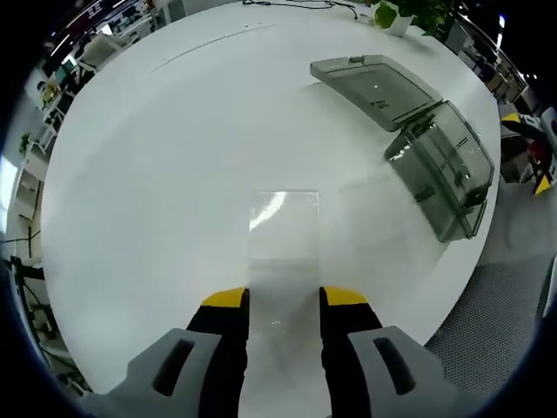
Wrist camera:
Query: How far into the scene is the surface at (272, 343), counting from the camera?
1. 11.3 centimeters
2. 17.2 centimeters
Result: 1. 11.3 centimeters
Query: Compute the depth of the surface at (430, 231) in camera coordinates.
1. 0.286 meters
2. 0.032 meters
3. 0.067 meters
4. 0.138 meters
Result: 4. 0.138 meters
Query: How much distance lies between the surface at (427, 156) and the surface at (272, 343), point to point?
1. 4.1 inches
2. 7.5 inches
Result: 2. 7.5 inches
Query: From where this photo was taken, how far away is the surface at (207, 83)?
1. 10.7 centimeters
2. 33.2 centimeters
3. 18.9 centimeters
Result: 3. 18.9 centimeters
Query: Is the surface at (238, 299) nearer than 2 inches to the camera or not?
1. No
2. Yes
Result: 1. No
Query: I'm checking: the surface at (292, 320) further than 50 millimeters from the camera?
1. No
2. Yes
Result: 2. Yes
